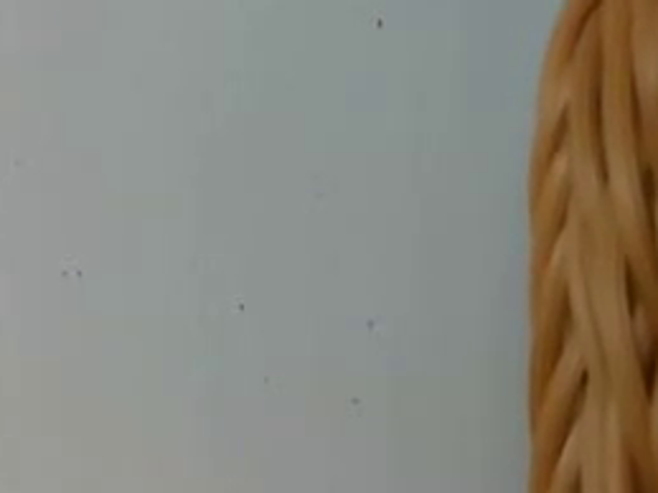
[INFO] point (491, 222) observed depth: 31.6 cm.
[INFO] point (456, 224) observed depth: 31.1 cm.
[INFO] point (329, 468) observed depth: 29.0 cm.
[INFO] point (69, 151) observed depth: 27.0 cm.
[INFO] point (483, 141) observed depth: 31.8 cm.
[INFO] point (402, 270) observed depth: 30.3 cm.
